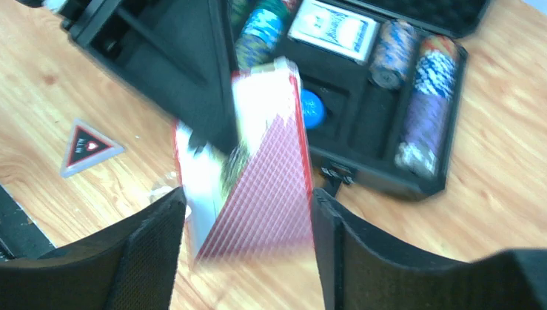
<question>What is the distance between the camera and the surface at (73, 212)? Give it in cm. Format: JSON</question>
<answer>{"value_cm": 33.4}</answer>
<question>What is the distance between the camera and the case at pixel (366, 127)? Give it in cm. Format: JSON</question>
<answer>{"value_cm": 37.0}</answer>
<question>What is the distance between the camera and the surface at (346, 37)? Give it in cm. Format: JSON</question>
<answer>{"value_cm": 38.0}</answer>
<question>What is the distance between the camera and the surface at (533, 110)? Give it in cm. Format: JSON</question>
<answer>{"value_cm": 43.7}</answer>
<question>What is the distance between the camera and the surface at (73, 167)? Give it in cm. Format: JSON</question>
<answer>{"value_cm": 34.5}</answer>
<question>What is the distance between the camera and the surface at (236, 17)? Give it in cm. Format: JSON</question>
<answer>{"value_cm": 37.9}</answer>
